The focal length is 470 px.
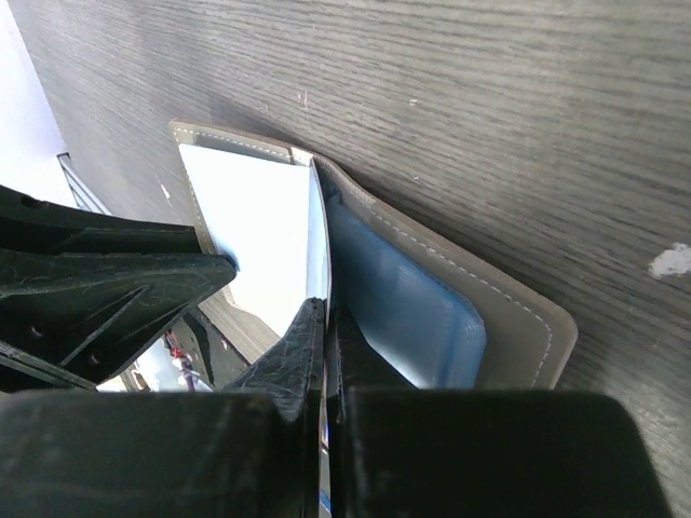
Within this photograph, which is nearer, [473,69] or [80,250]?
[473,69]

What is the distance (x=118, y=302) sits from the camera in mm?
193

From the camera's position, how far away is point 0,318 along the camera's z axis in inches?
6.72

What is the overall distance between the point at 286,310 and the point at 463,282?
11.1 centimetres

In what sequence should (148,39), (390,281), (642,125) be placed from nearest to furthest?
(642,125)
(390,281)
(148,39)

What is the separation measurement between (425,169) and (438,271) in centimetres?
2.6

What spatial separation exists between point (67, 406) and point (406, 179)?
10.1 cm

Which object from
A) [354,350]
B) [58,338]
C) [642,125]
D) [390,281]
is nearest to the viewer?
[642,125]

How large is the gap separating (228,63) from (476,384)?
0.138 meters

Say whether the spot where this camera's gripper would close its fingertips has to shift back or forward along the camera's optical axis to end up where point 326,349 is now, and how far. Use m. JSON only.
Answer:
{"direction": "back", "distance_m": 0.036}

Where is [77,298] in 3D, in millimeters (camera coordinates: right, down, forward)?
(-107, 16, 183)

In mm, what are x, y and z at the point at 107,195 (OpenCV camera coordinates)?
(-234, -62, 453)

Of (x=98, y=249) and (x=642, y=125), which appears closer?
(x=642, y=125)

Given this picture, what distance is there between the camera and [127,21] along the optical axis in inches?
8.88

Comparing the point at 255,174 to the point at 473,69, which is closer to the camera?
the point at 473,69

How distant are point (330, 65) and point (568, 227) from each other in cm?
7.5

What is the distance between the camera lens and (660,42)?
2.74 inches

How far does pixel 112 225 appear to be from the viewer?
198 millimetres

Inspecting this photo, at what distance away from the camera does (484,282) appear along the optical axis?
0.111 m

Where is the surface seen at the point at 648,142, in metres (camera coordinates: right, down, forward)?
(0.049, -0.019, 0.076)

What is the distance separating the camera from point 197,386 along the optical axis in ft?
1.505

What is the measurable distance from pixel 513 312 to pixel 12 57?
0.620 meters

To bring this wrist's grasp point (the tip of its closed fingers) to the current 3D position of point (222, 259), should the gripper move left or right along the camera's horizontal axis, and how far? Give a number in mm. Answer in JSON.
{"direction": "left", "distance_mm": 49}

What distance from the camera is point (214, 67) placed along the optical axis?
0.582 ft

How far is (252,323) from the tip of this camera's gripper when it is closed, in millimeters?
133

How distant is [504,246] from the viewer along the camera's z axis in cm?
10.7

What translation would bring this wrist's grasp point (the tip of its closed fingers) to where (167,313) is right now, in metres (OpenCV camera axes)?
(-0.075, 0.007, 0.061)
